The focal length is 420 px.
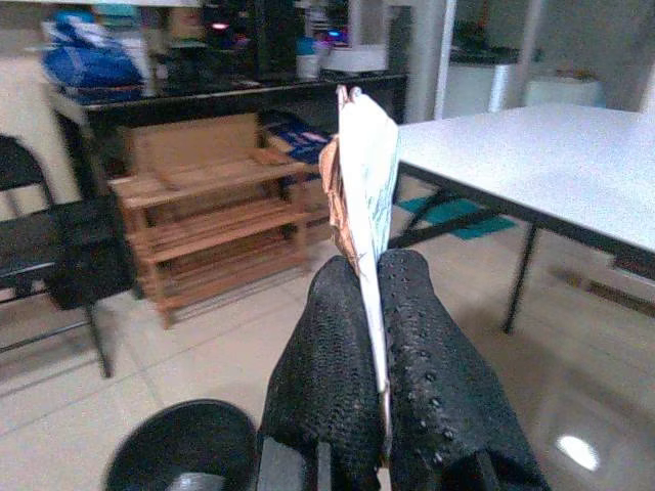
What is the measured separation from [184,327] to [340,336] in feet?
4.473

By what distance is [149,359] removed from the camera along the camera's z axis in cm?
120.3

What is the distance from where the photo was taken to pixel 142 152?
1314mm

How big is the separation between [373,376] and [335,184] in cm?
4.6

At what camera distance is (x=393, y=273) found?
0.263 feet

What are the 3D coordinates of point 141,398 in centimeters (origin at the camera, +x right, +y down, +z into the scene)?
(-49.2, 40.4, 108.6)

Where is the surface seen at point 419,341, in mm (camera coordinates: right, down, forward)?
(14, 15, 65)

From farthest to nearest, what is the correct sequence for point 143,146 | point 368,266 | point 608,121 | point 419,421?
point 143,146 → point 608,121 → point 368,266 → point 419,421

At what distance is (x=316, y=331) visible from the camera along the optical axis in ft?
0.225

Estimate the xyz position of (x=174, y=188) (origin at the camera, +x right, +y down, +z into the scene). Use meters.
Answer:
(-0.443, -0.161, 1.189)

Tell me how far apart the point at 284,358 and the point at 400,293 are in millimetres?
24

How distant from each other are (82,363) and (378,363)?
136.7cm

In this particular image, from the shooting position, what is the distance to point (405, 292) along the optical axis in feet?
0.247

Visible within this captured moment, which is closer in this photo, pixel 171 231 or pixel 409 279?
pixel 409 279

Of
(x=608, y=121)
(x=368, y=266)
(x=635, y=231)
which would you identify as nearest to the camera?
(x=368, y=266)

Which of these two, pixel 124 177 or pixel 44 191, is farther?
pixel 124 177

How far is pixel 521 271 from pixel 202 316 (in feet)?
3.289

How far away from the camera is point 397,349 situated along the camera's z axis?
0.214 ft

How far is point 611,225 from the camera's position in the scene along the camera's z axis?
1.464 feet

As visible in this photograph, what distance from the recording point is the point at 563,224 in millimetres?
466

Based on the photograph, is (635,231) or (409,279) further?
(635,231)

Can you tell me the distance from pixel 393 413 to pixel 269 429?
0.74 inches

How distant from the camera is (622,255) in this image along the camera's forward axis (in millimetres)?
423
